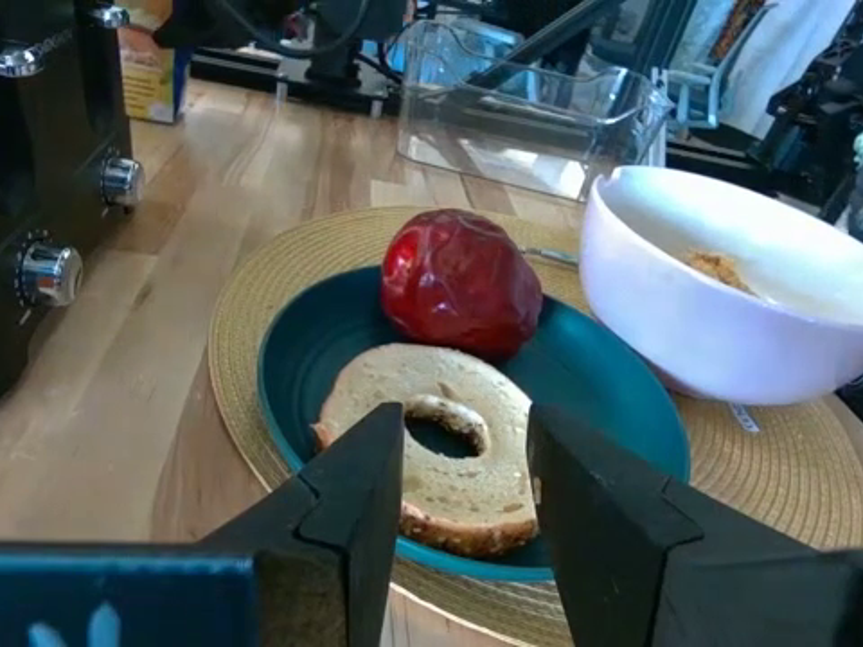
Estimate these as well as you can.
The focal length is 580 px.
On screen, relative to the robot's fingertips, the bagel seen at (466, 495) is lower.
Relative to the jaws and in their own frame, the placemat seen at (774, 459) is 7 inches right, 5 inches down and 7 inches forward.
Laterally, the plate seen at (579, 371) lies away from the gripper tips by 3 inches right.
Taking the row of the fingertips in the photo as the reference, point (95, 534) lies below it.
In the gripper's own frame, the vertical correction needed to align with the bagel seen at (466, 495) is 3 inches down.
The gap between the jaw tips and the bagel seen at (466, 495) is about 5 inches.
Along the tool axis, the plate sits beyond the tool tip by 8 inches.
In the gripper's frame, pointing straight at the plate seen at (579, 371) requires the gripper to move down.
